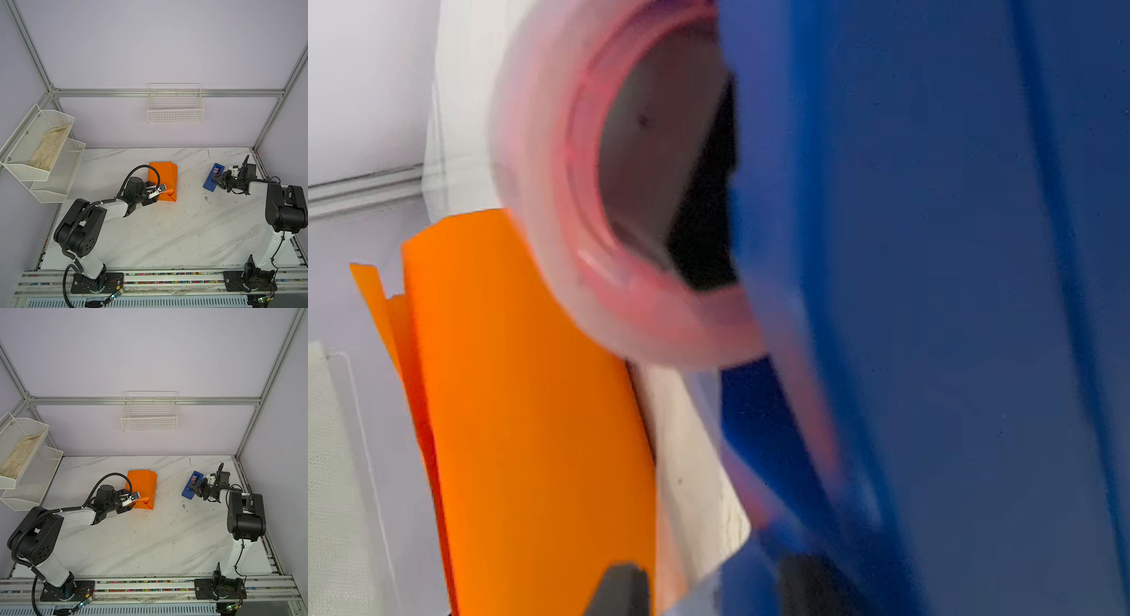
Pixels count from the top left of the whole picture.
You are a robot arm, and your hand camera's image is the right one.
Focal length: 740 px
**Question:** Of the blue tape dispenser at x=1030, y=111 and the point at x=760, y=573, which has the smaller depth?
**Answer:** the blue tape dispenser at x=1030, y=111

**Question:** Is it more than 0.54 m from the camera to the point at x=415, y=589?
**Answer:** yes

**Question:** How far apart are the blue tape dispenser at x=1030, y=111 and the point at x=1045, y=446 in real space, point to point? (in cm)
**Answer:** 3.2 cm

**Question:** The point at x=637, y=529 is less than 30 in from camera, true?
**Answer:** yes

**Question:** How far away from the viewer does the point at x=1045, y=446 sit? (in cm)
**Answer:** 7.4 cm

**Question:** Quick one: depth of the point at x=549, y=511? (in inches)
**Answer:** 11.1 in

